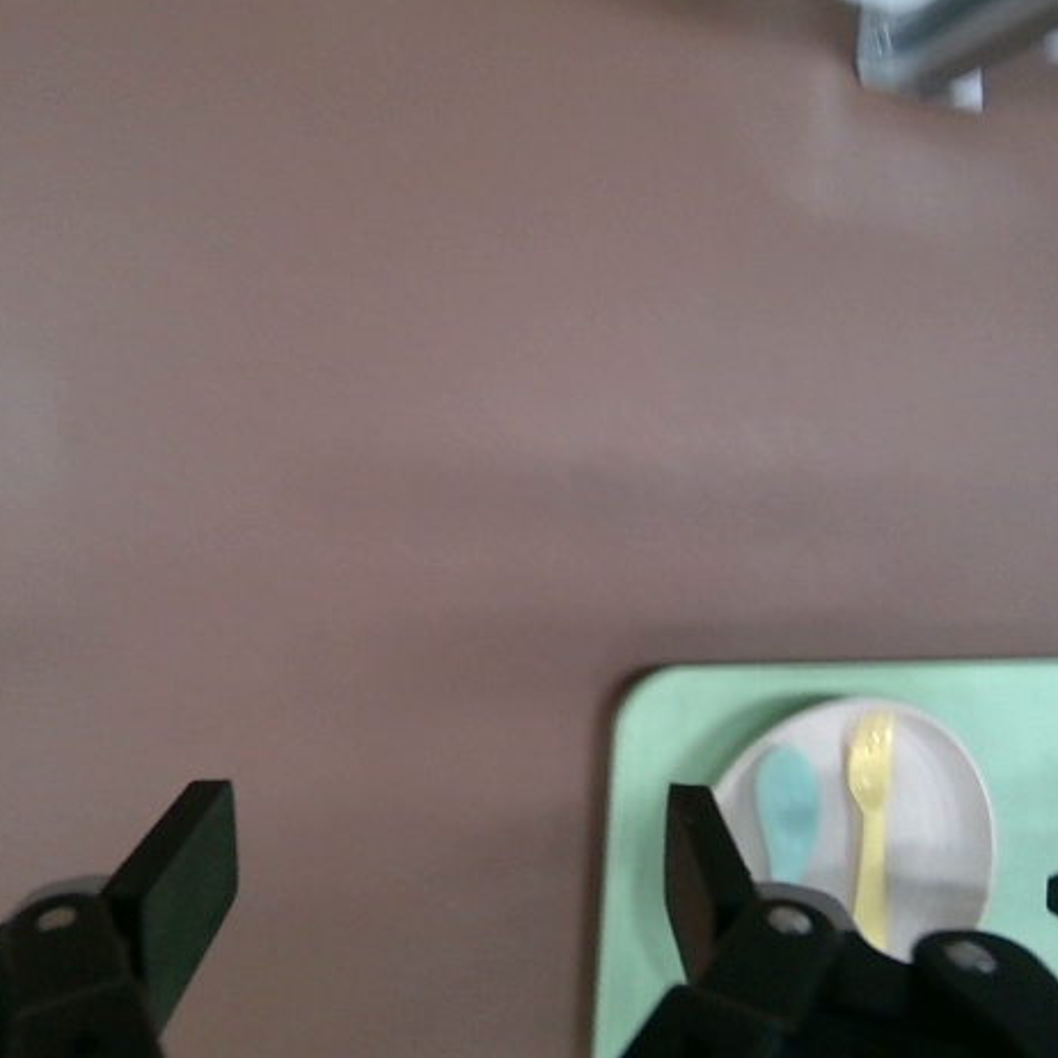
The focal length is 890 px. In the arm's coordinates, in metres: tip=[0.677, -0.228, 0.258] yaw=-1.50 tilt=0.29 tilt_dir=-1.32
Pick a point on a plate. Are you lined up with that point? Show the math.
Plate: at (942, 827)
Spot straight below the gripper: (324, 635)
Error right in the image ≈ 0.346 m
Error up in the image ≈ -0.136 m
Image right, in the arm's axes = (cos(yaw), sin(yaw)) = (cos(-1.50), sin(-1.50)) = (0.071, -0.997)
Image up, in the arm's axes = (-sin(yaw), cos(yaw)) = (0.997, 0.071)
Move = error right · image right + error up · image up = 0.346 · (0.071, -0.997) + (-0.136) · (0.997, 0.071) = (-0.111, -0.355) m
Target = tip + move = (0.677, -0.228) + (-0.111, -0.355) = (0.566, -0.583) m
Length of the move = √((-0.111)² + (-0.355)²) = 0.372 m
Lined up (within 0.02 m)? 0.372 ≥ 0.02, so no
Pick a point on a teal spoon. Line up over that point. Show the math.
Teal spoon: at (784, 788)
Spot straight below the gripper: (324, 635)
Error right in the image ≈ 0.237 m
Error up in the image ≈ -0.097 m
Image right, in the arm's axes = (cos(yaw), sin(yaw)) = (cos(-1.50), sin(-1.50)) = (0.071, -0.997)
Image up, in the arm's axes = (-sin(yaw), cos(yaw)) = (0.997, 0.071)
Move = error right · image right + error up · image up = 0.237 · (0.071, -0.997) + (-0.097) · (0.997, 0.071) = (-0.080, -0.243) m
Target = tip + move = (0.677, -0.228) + (-0.080, -0.243) = (0.597, -0.471) m
Length of the move = √((-0.080)² + (-0.243)²) = 0.256 m
Lined up before the move (within 0.02 m)? 0.256 ≥ 0.02, so no
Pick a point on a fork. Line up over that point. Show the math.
Fork: at (871, 747)
Spot straight below the gripper: (324, 635)
Error right in the image ≈ 0.293 m
Error up in the image ≈ -0.081 m
Image right, in the arm's axes = (cos(yaw), sin(yaw)) = (cos(-1.50), sin(-1.50)) = (0.071, -0.997)
Image up, in the arm's axes = (-sin(yaw), cos(yaw)) = (0.997, 0.071)
Move = error right · image right + error up · image up = 0.293 · (0.071, -0.997) + (-0.081) · (0.997, 0.071) = (-0.060, -0.298) m
Target = tip + move = (0.677, -0.228) + (-0.060, -0.298) = (0.617, -0.526) m
Length of the move = √((-0.060)² + (-0.298)²) = 0.304 m
Lined up before the move (within 0.02 m)? 0.304 ≥ 0.02, so no
